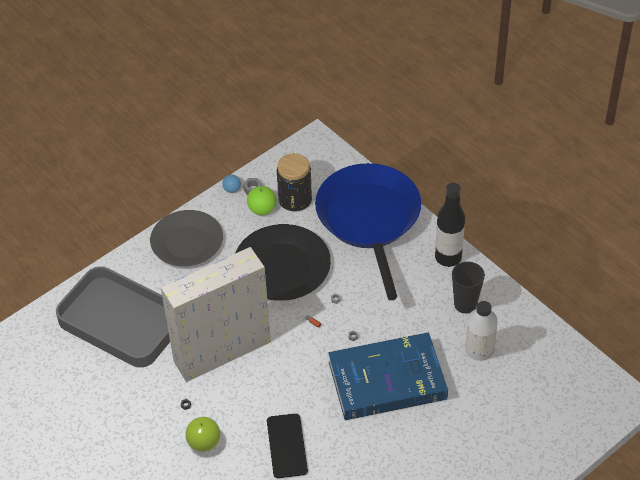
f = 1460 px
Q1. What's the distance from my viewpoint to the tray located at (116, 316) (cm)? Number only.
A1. 317

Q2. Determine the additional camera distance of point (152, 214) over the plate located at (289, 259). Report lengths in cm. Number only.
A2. 113

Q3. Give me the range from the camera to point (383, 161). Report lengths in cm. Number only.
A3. 450

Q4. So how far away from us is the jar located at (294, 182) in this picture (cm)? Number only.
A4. 327

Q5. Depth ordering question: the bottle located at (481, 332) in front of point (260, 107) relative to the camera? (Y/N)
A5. Y

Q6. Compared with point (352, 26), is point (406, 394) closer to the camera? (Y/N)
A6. Y

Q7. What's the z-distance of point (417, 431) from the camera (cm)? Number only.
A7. 297

